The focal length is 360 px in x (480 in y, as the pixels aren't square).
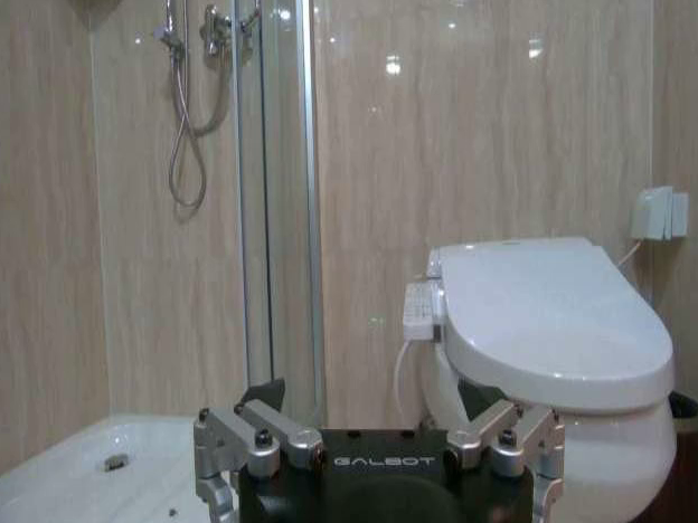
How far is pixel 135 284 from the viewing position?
1.442m

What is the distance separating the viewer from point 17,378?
3.745 feet

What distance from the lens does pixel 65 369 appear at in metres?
1.300

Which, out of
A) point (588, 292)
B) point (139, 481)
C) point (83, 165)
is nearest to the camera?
point (588, 292)

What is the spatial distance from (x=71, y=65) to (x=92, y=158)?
0.251 metres

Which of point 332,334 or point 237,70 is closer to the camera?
point 237,70

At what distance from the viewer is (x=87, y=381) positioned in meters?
1.385

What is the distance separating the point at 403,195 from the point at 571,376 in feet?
2.696

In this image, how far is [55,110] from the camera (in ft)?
4.270

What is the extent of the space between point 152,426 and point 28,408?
0.376 metres

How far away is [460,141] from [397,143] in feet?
0.699

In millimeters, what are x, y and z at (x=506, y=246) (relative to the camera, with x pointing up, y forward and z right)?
(31, 971, 420)

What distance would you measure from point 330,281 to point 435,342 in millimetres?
577

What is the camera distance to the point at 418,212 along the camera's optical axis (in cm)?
127.6

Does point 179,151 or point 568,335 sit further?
point 179,151

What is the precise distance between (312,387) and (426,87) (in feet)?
2.911

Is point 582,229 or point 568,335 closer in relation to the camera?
point 568,335

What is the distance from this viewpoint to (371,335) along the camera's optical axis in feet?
4.301

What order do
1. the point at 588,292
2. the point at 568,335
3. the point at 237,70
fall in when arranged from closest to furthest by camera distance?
the point at 568,335, the point at 588,292, the point at 237,70

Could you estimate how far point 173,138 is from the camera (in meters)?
1.406

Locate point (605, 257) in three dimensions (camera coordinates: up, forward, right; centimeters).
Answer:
(0.7, 84.7, 60.3)

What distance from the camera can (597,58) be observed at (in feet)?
3.883

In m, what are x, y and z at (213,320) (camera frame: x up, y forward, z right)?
(-0.166, 1.396, -0.515)
